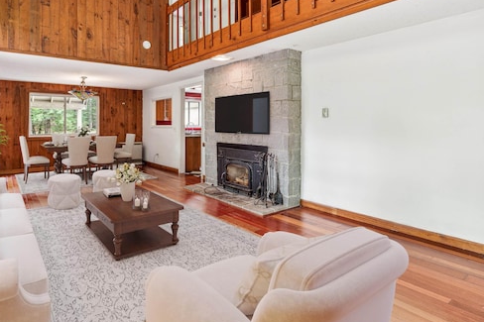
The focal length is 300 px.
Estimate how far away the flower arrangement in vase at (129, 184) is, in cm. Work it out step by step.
Endpoints: (128, 163), (128, 202)
Physical size ≈ 40.8 cm
Apparent size = 202 − 163 = 39 px
Distance from the camera = focal length × physical size / apparent size = 300 × 40.8 / 39 = 313.8 cm
